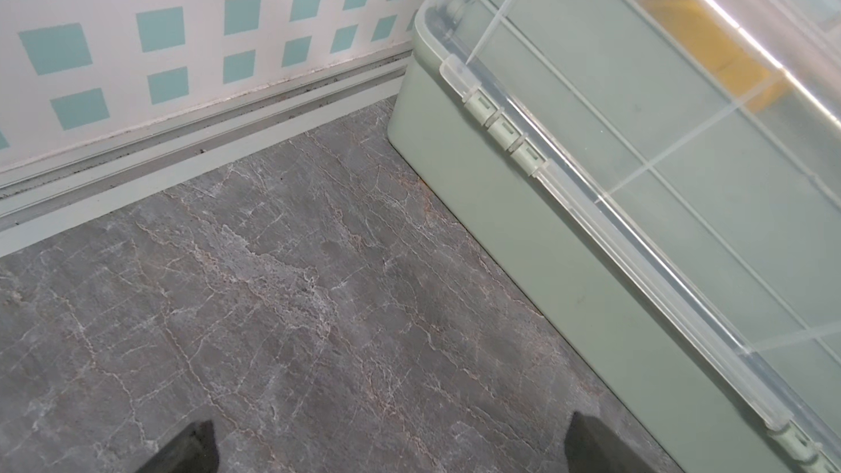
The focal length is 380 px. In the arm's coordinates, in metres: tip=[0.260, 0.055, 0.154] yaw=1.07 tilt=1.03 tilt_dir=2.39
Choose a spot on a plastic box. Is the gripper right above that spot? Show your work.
Plastic box: pixel (703, 105)
Spot straight below the gripper: (292, 451)
Error right in the image ≈ 0.135 m
Error up in the image ≈ 0.124 m
Image right, in the arm's axes = (cos(yaw), sin(yaw)) = (cos(1.07), sin(1.07)) = (0.480, 0.877)
Image up, in the arm's axes = (-sin(yaw), cos(yaw)) = (-0.877, 0.480)
Move = error right × image right + error up × image up = 0.135 × (0.480, 0.877) + 0.124 × (-0.877, 0.480) = (-0.044, 0.178) m
Target = tip + move = (0.260, 0.055) + (-0.044, 0.178) = (0.216, 0.233) m
Length of the move = √((-0.044)² + 0.178²) = 0.183 m
Lined up (within 0.02 m)? 0.183 ≥ 0.02, so no
